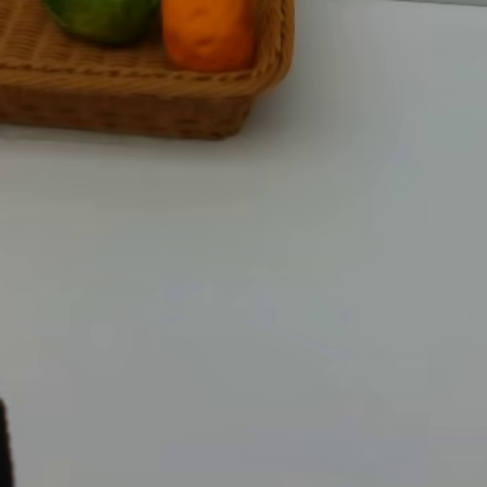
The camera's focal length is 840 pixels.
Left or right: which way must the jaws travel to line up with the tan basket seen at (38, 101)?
The lateral correction needed for the tan basket seen at (38, 101) is to the left.
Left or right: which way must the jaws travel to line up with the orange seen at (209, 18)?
The lateral correction needed for the orange seen at (209, 18) is to the left.
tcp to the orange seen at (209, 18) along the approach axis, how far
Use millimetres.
The fingertips would come level with the orange seen at (209, 18) after a forward move of 430 millimetres.
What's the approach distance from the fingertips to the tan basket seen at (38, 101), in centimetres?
The approach-axis offset between the TCP and the tan basket seen at (38, 101) is 40.9 centimetres.
